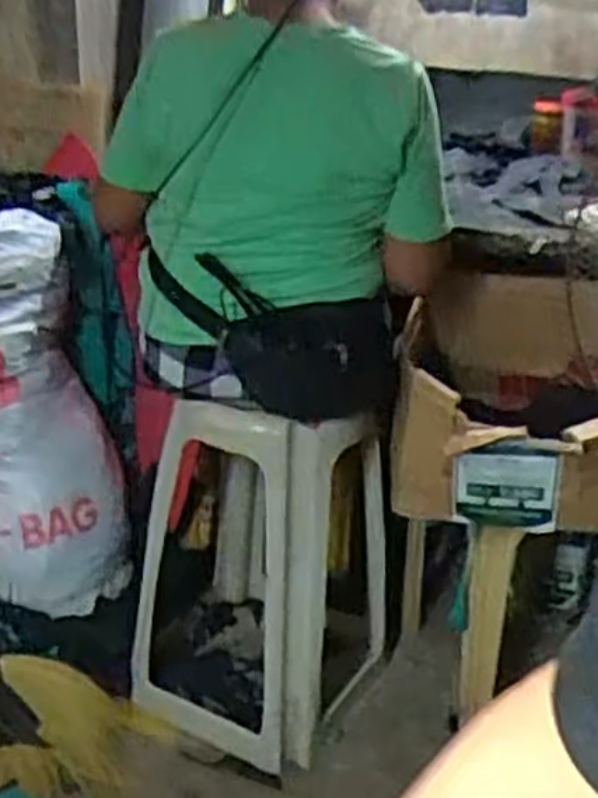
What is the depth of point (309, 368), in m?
1.364
